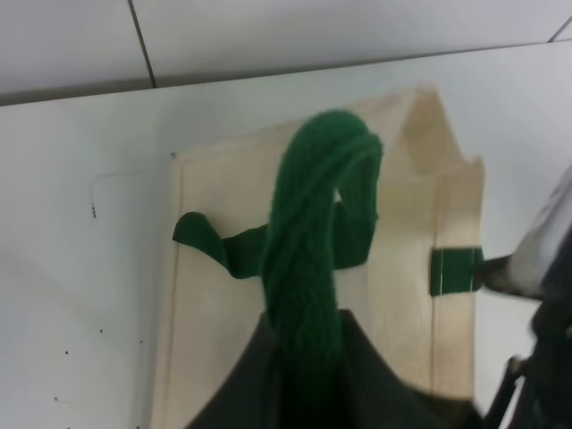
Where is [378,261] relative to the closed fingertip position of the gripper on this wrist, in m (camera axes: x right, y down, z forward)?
(0.072, 0.007, 0.342)

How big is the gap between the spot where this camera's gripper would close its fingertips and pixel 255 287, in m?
0.338

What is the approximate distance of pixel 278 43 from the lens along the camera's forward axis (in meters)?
0.525

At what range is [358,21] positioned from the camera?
509 millimetres

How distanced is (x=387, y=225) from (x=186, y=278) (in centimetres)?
18.1

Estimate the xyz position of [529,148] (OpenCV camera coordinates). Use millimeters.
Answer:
(235, -68, 538)

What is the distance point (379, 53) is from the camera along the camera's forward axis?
56.2cm

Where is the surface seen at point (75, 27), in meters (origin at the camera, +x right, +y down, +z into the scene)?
(-0.184, -0.163, 0.467)

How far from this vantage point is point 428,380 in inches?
18.00

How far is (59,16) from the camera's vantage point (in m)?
0.451

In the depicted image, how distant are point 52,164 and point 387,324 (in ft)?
1.076

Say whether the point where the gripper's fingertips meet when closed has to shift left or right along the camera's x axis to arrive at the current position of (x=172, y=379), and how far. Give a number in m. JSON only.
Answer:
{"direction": "left", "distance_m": 0.101}

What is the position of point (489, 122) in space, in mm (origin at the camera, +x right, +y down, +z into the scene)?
(196, -94, 541)

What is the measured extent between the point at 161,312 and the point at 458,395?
262 mm

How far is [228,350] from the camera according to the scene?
451 mm

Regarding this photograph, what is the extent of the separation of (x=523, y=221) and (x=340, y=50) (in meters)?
0.244

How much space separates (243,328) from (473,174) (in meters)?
0.261

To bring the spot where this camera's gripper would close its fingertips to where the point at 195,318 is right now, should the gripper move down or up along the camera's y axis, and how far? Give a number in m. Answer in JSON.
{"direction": "down", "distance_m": 0.055}

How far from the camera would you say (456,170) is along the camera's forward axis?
51.5 cm

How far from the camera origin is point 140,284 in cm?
47.1

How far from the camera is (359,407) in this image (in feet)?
0.272

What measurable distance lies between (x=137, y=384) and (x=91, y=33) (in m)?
0.303
